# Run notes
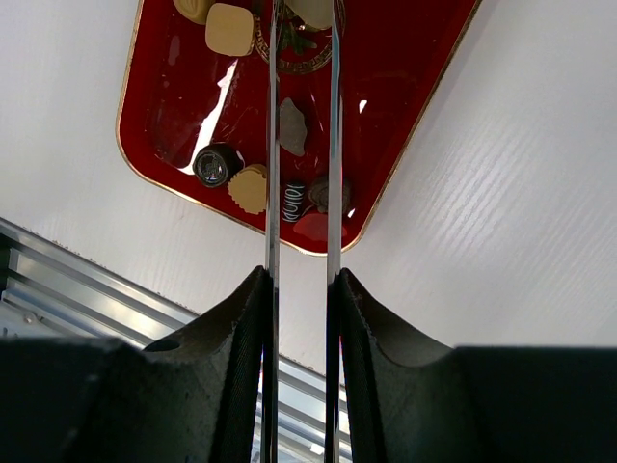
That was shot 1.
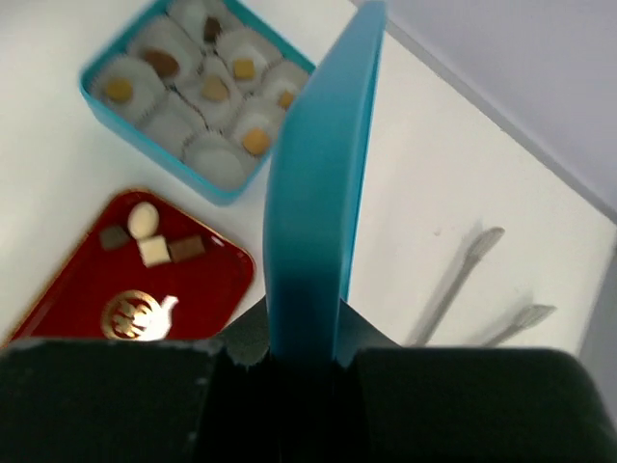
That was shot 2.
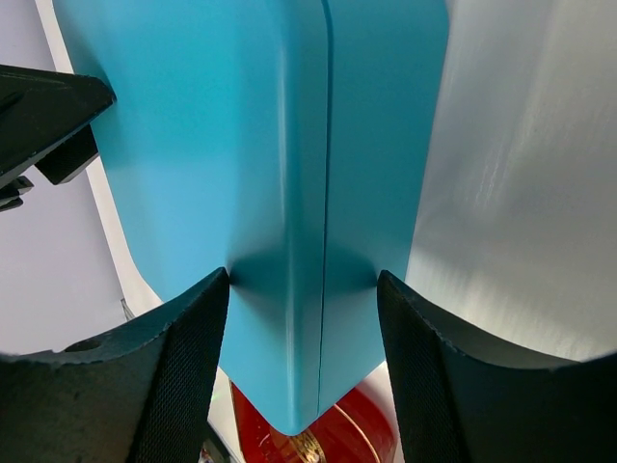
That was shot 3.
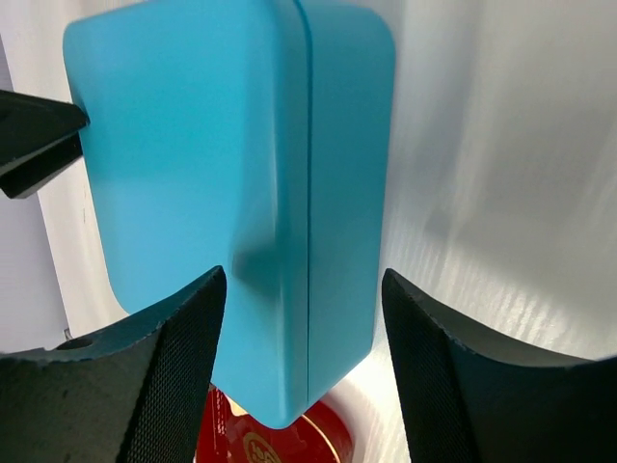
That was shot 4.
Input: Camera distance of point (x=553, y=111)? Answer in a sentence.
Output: From the viewpoint of this photo, point (x=553, y=111) is 12.3 cm away.
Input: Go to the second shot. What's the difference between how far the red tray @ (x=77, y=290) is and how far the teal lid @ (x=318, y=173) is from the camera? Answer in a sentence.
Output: With the teal lid @ (x=318, y=173) set to zero depth, the red tray @ (x=77, y=290) sits at 31.0 cm.
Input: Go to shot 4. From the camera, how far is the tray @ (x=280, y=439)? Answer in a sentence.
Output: Looking through the camera, the tray @ (x=280, y=439) is about 29.1 cm away.
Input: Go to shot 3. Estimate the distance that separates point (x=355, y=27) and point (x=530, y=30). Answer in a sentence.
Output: The distance from point (x=355, y=27) to point (x=530, y=30) is 5.1 cm.
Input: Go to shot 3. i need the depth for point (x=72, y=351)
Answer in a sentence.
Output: The depth of point (x=72, y=351) is 6.8 cm.
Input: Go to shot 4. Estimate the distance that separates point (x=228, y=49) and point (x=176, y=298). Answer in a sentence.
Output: Between point (x=228, y=49) and point (x=176, y=298), the distance is 8.0 cm.
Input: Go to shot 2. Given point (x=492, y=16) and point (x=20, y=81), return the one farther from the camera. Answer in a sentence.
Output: Depth comparison of point (x=492, y=16) and point (x=20, y=81): the farther is point (x=492, y=16).
